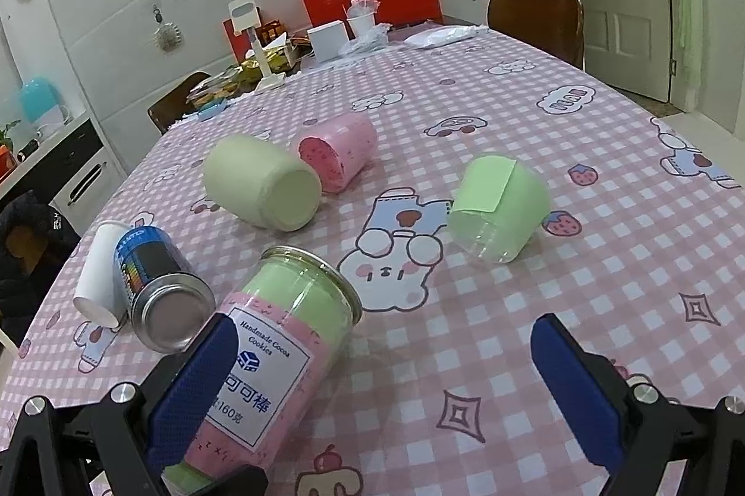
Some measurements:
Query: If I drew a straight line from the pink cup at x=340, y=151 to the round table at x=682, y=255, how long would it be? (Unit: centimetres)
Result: My estimate is 29.0 centimetres.
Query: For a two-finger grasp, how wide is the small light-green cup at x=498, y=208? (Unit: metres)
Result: Close to 0.056 metres.
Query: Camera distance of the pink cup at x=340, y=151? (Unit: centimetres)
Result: I'd estimate 32.7 centimetres.
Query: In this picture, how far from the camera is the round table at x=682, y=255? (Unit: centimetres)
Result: I'd say 18.3 centimetres.
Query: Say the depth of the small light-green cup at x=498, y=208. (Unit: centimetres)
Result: Estimated at 19.5 centimetres.
